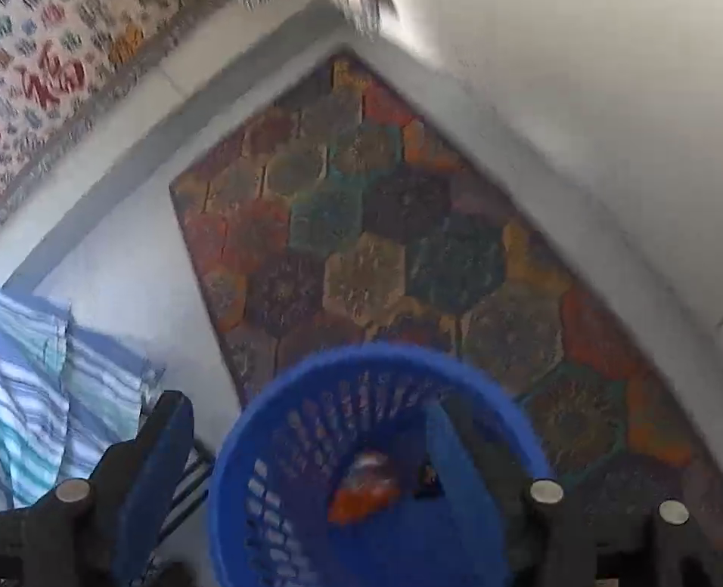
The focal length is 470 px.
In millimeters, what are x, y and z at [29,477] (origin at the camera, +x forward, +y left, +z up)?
(283, 263, -156)

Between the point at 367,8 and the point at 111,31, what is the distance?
1.445 ft

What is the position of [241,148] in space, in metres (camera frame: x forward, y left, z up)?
(0.818, 0.221, 0.272)

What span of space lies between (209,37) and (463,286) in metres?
0.621

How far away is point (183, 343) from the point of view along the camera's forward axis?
70.8 cm

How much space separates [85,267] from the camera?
0.879 meters

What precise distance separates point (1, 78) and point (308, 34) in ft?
1.942

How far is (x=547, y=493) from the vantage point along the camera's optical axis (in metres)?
0.076

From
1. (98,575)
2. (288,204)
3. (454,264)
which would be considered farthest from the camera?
(288,204)

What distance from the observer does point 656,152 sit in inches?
11.53

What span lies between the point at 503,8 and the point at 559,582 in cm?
40.5

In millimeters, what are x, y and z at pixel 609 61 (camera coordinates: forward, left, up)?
(269, -184, 162)

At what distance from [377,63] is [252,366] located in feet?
1.872

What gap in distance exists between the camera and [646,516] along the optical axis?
72mm

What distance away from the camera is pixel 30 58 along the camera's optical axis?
0.553 metres

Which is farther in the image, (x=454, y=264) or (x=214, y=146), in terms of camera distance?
(x=214, y=146)

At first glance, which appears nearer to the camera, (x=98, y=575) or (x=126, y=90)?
(x=98, y=575)

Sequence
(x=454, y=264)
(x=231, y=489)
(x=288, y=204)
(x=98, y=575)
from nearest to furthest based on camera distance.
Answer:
(x=98, y=575)
(x=231, y=489)
(x=454, y=264)
(x=288, y=204)

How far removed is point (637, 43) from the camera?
0.232 metres

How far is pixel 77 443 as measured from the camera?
375mm

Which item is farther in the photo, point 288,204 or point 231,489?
point 288,204

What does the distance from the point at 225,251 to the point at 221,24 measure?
0.419 metres

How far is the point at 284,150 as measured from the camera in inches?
30.42
